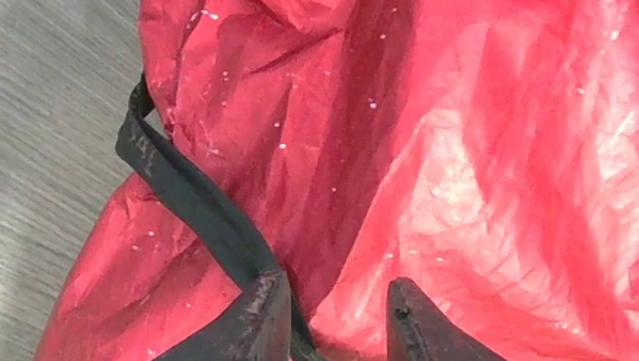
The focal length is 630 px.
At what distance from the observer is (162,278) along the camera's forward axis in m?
0.186

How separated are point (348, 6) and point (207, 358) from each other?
0.111m

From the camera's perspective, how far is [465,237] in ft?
0.535

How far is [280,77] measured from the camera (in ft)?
0.569

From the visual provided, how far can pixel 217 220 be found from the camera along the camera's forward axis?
17.0 centimetres

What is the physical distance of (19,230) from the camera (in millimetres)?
268

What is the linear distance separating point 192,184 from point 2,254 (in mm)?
137

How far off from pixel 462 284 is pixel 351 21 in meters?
0.077

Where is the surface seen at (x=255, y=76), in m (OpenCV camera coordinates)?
(-0.017, -0.029, 0.176)

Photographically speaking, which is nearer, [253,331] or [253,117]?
[253,331]

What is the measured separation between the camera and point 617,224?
17.6 centimetres

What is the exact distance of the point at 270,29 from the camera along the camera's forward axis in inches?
6.98

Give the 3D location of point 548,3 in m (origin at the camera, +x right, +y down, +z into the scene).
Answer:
(0.058, -0.045, 0.158)

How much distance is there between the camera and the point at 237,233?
166 millimetres

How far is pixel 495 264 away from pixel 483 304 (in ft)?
0.044

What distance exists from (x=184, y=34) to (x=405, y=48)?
0.230ft

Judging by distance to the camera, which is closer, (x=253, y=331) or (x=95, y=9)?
(x=253, y=331)

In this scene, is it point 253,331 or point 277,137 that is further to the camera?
point 277,137

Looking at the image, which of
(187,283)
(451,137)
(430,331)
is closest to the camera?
(430,331)

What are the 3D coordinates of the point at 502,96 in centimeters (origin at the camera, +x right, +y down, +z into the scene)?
(4.7, -2.1, 16.1)

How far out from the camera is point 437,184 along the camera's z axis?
0.518ft

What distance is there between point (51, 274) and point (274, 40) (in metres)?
0.166

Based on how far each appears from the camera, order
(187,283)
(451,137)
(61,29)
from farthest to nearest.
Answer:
(61,29), (187,283), (451,137)
